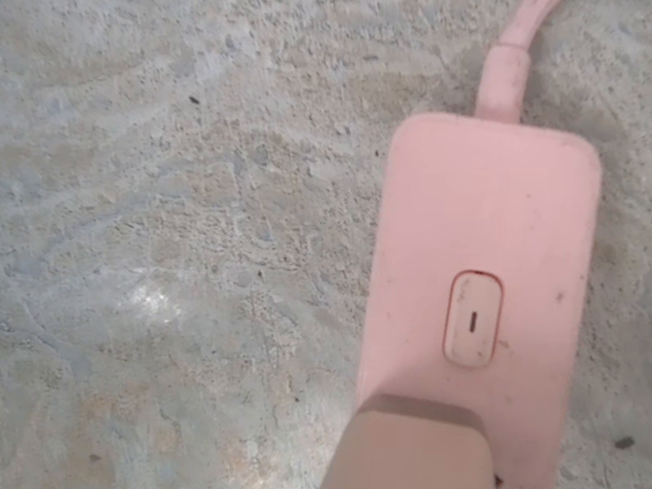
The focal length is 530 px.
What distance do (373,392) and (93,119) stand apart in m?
0.103

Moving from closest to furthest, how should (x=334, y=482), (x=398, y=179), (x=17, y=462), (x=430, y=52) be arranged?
1. (x=334, y=482)
2. (x=398, y=179)
3. (x=430, y=52)
4. (x=17, y=462)

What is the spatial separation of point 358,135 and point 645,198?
0.075 m

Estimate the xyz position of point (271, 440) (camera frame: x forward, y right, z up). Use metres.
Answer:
(0.147, -0.013, -0.048)

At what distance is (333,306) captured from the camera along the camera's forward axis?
0.466 ft

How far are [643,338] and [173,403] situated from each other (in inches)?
4.90

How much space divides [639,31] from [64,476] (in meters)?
0.187

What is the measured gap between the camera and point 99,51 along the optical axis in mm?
154

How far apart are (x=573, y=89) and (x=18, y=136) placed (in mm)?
146

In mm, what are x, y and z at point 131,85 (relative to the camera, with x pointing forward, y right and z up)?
(152, -49, 39)

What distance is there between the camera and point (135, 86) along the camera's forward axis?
15.2 cm

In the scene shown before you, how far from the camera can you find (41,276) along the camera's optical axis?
16.0cm

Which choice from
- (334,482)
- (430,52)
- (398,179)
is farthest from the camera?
(430,52)

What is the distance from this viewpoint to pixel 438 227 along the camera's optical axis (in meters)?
0.104

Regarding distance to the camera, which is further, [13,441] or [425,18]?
[13,441]

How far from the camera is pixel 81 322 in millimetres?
158

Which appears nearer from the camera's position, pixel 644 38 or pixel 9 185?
pixel 644 38

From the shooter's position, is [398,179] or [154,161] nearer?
[398,179]

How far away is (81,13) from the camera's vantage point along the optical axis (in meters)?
0.155

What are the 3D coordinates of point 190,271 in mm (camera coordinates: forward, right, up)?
(150, -34, -7)

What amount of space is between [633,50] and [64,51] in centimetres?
14.8

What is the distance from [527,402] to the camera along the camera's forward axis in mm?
102

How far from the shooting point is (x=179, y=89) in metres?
0.149
